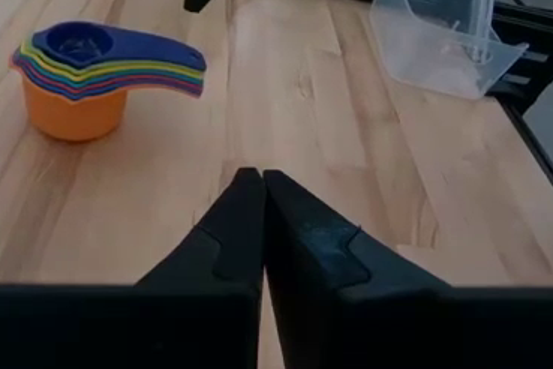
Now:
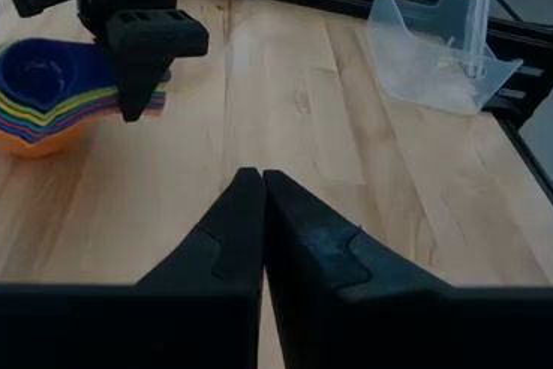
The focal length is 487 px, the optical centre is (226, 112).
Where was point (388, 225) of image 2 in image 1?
[391, 208]
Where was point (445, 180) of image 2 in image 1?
[448, 164]
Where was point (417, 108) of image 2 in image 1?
[421, 92]
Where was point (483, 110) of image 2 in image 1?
[487, 95]
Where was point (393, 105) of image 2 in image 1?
[396, 89]
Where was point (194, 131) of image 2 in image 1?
[196, 113]
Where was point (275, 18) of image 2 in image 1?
[278, 1]
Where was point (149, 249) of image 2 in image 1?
[151, 230]
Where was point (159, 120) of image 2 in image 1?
[161, 102]
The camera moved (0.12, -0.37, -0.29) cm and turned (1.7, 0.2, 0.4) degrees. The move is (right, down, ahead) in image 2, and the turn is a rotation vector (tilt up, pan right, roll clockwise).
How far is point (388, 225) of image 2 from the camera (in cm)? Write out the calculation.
Same point in image 1: (391, 208)
Lens distortion: small
Without the rotation = (391, 208) rotated by (-1.7, -0.2, -0.4) degrees = (391, 222)
Shift in x = 391 - 388 = 3 px, too small to triangulate
Depth ≈ 41.3 cm
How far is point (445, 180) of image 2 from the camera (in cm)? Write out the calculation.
Same point in image 1: (448, 164)
Lens distortion: small
Without the rotation = (448, 164) rotated by (-1.7, -0.2, -0.4) degrees = (447, 177)
Shift in y = 177 - 180 = -3 px, too small to triangulate
Depth ≈ 47.3 cm
